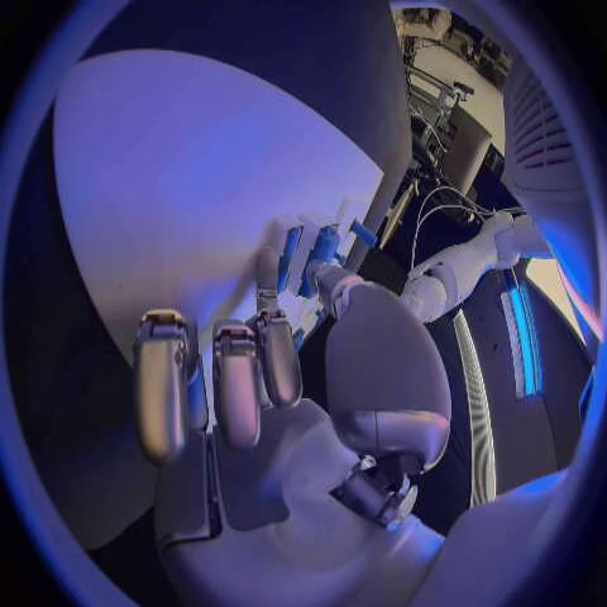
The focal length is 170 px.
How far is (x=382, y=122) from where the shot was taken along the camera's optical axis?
0.534 ft

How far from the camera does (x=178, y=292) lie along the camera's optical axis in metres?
0.082

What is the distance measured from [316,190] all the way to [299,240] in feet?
0.146

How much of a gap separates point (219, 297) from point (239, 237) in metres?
0.038

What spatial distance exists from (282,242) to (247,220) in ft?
0.106

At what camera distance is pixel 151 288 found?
66 mm

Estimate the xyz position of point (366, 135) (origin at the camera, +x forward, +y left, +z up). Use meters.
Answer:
(0.153, -0.077, 0.155)

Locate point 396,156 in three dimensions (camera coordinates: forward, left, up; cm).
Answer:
(29.6, -21.9, 26.6)

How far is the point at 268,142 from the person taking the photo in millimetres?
79

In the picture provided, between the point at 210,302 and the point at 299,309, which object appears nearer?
the point at 210,302

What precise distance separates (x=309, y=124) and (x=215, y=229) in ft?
0.275

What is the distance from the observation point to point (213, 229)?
0.082m

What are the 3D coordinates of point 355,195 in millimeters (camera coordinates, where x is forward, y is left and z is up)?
(218, -80, 122)

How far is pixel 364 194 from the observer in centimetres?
24.6

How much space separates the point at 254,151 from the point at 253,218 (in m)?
0.034

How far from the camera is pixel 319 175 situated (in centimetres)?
13.0

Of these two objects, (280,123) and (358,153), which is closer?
(280,123)

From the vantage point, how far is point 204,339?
11.8cm

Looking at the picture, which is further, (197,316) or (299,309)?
(299,309)

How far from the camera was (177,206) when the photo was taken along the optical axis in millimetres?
60

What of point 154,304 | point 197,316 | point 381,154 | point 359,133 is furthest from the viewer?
point 381,154

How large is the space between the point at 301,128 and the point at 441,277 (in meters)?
0.398

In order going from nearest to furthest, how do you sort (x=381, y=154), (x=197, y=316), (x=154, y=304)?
(x=154, y=304)
(x=197, y=316)
(x=381, y=154)
